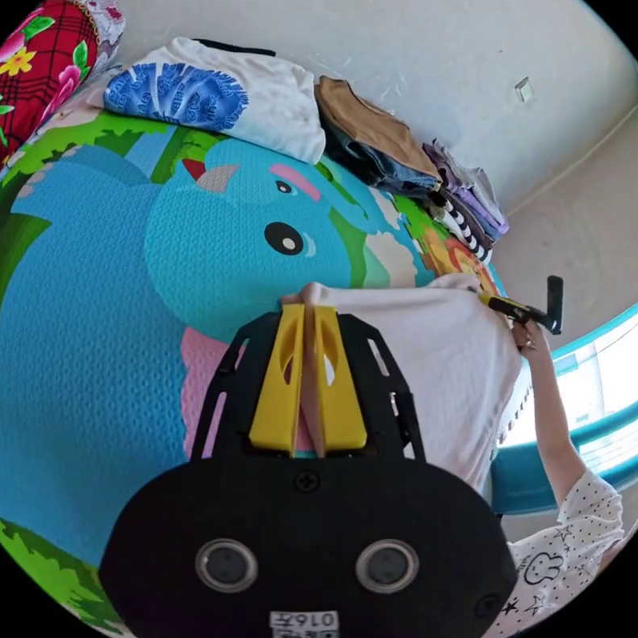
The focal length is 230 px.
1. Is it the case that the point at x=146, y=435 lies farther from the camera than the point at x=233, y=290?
no
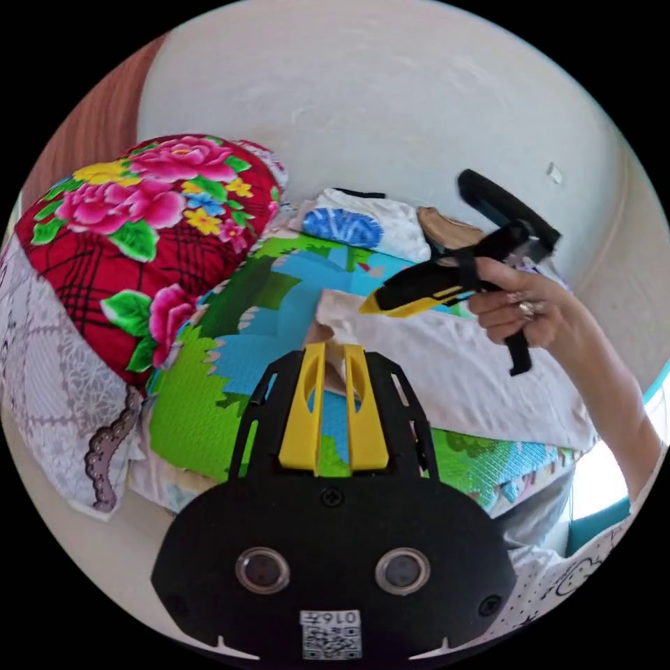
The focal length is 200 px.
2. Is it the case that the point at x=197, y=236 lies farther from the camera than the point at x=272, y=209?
no
